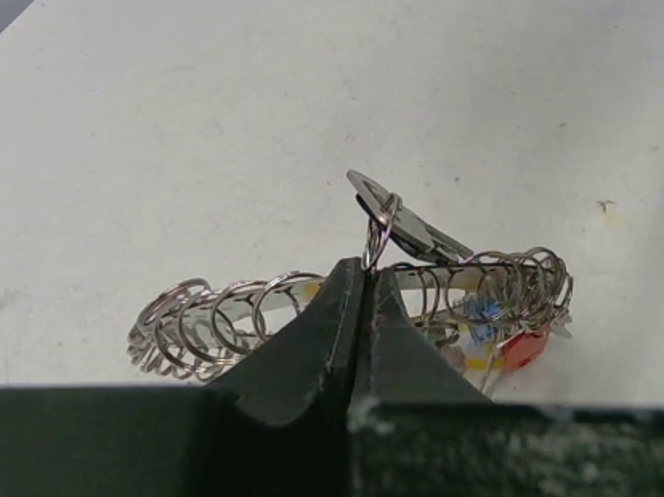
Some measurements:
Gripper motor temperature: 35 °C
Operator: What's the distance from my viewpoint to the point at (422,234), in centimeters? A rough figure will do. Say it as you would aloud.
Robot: sixteen centimetres
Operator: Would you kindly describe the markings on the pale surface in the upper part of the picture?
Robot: Small dark specks and smudges
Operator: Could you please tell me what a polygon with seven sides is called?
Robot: A heptagon
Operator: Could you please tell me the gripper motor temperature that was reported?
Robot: The gripper motor temperature was reported as 35 °C.
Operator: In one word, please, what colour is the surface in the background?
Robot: White
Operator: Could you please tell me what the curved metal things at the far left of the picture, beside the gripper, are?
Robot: Metal rings
